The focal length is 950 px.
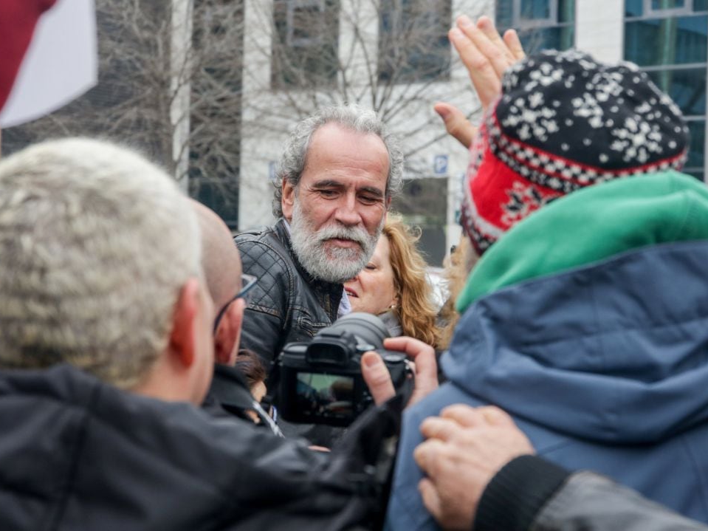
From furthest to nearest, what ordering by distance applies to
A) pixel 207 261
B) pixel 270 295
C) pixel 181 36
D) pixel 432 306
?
pixel 181 36, pixel 432 306, pixel 270 295, pixel 207 261

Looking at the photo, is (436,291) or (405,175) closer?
(436,291)

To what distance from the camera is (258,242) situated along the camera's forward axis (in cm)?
342

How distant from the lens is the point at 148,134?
19.9 meters

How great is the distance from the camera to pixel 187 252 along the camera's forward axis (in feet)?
4.72

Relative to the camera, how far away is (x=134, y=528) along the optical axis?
1276 millimetres

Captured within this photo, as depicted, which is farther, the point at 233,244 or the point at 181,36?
the point at 181,36

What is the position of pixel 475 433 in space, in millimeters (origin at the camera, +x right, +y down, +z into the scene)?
(193, 265, 1499)

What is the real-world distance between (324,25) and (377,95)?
6.63ft

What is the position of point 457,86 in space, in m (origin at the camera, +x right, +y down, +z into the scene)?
(2.30, -4.00, 21.10)

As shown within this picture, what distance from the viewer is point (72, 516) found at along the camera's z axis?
1272 mm

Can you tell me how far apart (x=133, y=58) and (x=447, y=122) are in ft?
60.7

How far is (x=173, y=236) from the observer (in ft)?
4.64

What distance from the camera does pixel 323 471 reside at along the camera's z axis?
1.46m

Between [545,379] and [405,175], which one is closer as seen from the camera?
[545,379]

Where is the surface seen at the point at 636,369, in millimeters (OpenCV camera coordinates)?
(453, 167, 1518)

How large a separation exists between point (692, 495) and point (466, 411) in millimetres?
388

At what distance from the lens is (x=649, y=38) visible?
24182 mm

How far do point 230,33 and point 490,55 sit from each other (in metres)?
18.7

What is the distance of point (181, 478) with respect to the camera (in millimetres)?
1297

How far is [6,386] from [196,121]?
21.1 metres

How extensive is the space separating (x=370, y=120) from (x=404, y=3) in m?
17.8

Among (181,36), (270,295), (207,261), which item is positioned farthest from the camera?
(181,36)
